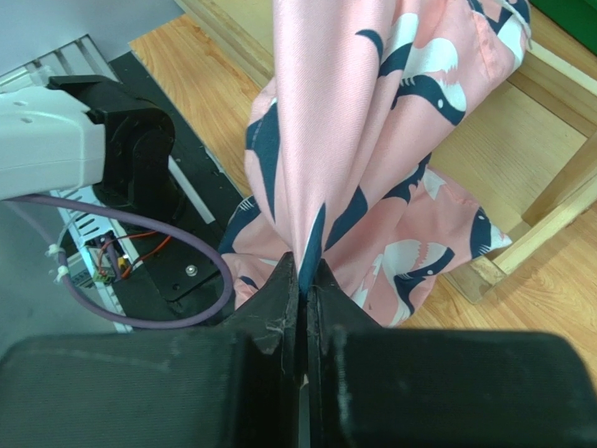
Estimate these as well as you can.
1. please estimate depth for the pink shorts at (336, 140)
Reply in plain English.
The pink shorts at (336, 140) appear at a camera distance of 0.127m.
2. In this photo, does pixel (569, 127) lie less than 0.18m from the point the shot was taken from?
No
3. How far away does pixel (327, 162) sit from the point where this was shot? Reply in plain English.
The photo places pixel (327, 162) at a depth of 0.125m.
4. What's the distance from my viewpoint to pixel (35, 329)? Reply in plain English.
Relative to the camera, pixel (35, 329) sits at a depth of 0.375m.
